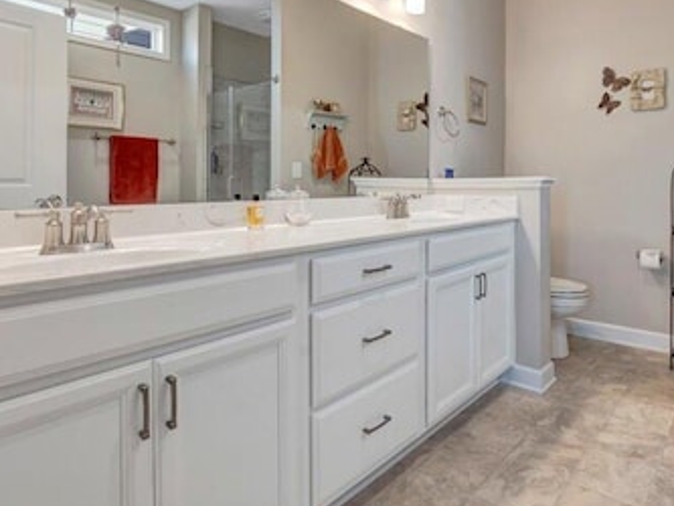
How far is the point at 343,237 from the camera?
4.79ft

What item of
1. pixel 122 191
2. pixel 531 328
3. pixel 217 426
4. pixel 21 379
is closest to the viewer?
pixel 21 379

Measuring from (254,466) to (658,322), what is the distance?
2.46 metres

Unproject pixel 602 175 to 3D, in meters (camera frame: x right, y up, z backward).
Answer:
(1.71, 0.49, -2.68)

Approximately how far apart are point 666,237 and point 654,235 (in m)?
0.07

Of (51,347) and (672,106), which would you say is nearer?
(51,347)

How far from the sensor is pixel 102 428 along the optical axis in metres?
1.09

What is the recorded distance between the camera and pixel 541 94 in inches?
115

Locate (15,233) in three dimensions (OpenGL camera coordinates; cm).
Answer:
(-78, 7, -146)

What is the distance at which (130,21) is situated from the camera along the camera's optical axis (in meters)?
1.61

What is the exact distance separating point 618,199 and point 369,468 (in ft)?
7.14

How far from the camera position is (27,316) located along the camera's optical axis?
98cm

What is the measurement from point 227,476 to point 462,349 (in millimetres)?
1006

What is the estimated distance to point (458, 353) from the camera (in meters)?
1.91

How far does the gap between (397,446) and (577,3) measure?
111 inches

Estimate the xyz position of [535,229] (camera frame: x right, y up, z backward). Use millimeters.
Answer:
(984, 111, -2157)

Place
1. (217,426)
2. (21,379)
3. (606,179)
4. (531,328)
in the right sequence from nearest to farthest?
(21,379)
(217,426)
(531,328)
(606,179)

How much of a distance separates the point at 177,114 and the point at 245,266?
75 centimetres

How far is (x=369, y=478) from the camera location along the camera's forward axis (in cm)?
170

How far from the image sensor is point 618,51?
249 centimetres

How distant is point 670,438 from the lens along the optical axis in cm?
174

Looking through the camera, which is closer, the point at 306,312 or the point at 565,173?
the point at 306,312

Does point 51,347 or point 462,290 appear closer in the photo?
point 51,347
